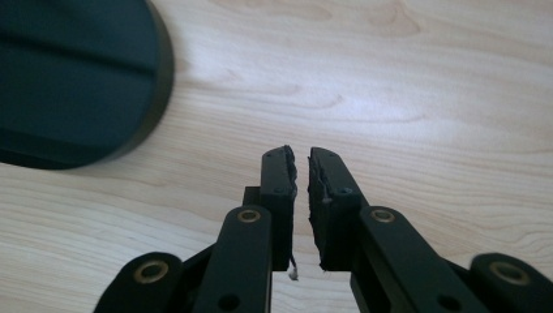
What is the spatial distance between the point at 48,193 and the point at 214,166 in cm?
13.3

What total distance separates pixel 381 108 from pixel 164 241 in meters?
0.20

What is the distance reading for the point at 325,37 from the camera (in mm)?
209

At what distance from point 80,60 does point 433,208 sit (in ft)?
0.95

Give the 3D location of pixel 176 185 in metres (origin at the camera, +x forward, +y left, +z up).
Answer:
(0.218, 0.076, -0.023)

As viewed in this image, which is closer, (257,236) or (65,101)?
(257,236)

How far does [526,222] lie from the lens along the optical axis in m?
0.22

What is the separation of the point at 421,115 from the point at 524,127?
7.9 cm

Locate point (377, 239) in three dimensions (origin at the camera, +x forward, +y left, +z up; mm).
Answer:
(64, -23, -19)

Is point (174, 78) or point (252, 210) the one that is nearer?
point (252, 210)

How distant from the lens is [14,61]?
212 millimetres

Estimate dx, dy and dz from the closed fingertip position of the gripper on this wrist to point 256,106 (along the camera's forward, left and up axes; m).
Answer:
(0.100, 0.024, 0.044)

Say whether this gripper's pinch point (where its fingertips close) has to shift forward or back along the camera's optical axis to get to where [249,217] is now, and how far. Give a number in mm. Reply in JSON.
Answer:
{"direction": "back", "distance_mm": 39}

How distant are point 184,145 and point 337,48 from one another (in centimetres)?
13.5

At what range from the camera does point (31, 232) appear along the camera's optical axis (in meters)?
0.22

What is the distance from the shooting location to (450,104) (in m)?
0.21

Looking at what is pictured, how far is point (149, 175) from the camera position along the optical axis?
0.22 meters

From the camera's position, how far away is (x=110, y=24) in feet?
0.69

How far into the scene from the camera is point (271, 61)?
0.690 feet

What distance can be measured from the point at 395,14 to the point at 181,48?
0.16 meters

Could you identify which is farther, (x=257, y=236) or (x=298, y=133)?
(x=298, y=133)

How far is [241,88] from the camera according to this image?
212 mm

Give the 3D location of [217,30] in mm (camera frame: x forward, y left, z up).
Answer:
(209, 43, 93)

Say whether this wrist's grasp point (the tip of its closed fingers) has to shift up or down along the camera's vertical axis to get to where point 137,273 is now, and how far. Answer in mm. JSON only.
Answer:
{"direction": "down", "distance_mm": 16}

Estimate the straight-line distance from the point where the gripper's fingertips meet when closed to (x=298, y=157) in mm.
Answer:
103
